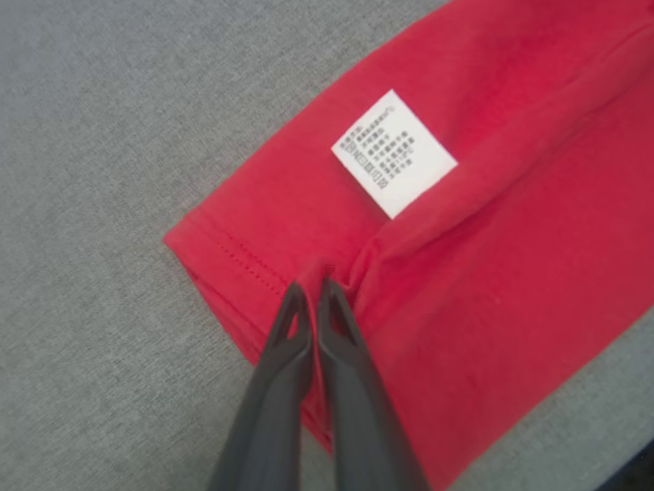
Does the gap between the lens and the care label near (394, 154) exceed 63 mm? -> Yes.
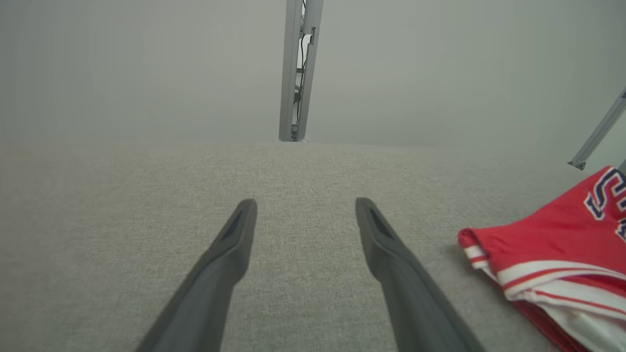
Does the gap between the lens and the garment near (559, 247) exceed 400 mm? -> No.
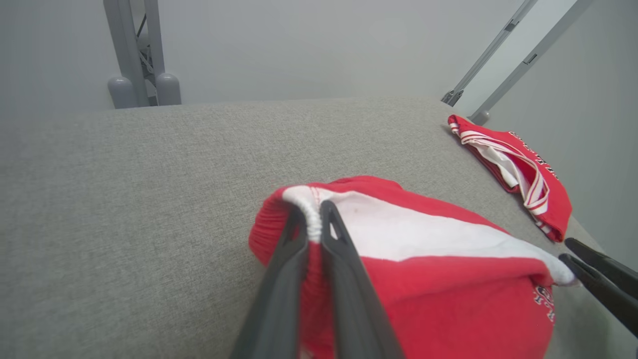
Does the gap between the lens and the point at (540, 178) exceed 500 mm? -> No.
